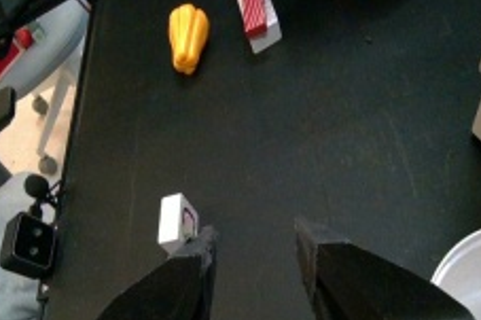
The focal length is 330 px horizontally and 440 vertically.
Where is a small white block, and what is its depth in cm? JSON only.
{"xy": [179, 225], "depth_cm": 33.2}
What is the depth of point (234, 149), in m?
0.385
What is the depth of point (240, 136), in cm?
38.9
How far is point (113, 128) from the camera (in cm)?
48.4
